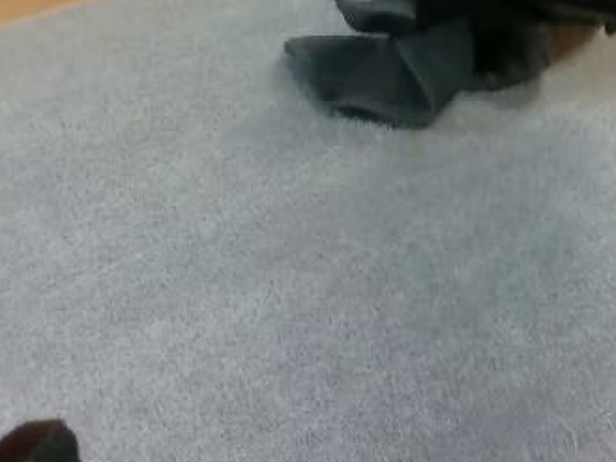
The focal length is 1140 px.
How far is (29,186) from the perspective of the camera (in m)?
0.60

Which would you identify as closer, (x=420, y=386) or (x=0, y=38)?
(x=420, y=386)

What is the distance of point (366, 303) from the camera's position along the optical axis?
1.848ft

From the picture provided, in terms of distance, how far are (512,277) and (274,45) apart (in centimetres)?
22.0

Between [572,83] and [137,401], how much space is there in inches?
13.60

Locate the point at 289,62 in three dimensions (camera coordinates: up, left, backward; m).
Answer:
(0.101, 0.011, -0.687)

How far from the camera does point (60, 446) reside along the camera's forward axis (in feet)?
0.31

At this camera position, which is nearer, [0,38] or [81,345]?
[81,345]

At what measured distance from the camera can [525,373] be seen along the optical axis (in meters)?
0.54

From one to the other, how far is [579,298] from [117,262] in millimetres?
233

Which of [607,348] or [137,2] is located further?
[137,2]

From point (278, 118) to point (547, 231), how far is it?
16.6 cm

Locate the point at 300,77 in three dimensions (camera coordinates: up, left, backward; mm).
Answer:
(91, 4, -678)

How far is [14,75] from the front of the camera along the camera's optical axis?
659mm

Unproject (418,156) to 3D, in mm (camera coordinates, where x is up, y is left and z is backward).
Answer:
(42, -62, -640)

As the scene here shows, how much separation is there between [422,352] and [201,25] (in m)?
0.27

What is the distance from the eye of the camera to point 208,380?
0.53 metres

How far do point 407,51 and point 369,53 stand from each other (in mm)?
25

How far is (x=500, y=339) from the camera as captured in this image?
21.81 inches

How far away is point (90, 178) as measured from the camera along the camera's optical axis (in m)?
0.61

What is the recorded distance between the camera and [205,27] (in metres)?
0.70
